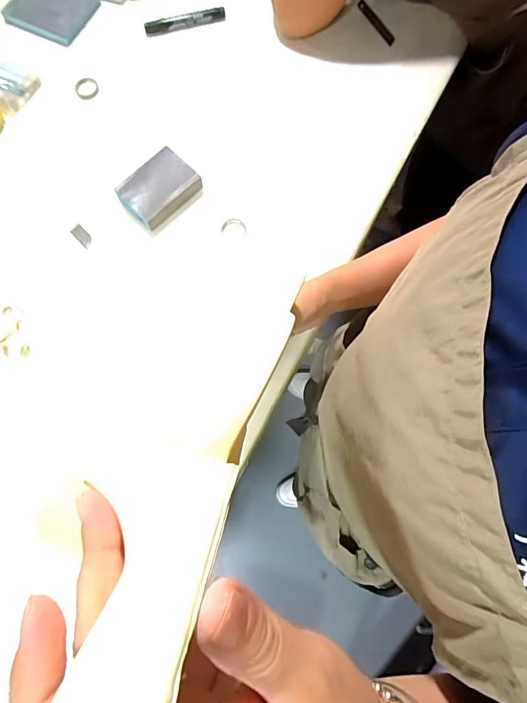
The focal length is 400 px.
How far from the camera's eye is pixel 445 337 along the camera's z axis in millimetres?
187

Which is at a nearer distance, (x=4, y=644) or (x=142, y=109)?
(x=4, y=644)

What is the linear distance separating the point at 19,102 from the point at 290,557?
48.90 inches

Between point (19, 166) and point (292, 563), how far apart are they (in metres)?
1.179

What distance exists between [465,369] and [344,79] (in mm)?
612

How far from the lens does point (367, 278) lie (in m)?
0.423

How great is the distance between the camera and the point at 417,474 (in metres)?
0.182

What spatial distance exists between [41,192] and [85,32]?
0.270 meters

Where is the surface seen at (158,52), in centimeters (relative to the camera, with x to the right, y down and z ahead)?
(-16.2, -46.2, 61.7)

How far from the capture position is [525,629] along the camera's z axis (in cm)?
13.9

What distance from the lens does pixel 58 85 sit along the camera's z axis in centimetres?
59.5

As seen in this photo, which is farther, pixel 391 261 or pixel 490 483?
pixel 391 261

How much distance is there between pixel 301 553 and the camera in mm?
1220

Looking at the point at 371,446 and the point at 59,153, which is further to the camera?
the point at 59,153

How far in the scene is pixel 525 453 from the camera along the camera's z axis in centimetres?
15.0

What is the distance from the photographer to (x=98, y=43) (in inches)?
23.68

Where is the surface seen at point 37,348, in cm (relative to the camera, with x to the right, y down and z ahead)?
(-28.5, -0.4, 50.4)

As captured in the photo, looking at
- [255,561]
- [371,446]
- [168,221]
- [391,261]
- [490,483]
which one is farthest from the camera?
[255,561]

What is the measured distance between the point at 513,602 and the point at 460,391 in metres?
0.077

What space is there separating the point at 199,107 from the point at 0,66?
0.958 ft

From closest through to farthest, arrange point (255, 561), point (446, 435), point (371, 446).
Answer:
point (446, 435), point (371, 446), point (255, 561)

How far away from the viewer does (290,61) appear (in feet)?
2.024

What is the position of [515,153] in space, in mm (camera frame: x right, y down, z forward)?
(133, -104, 211)
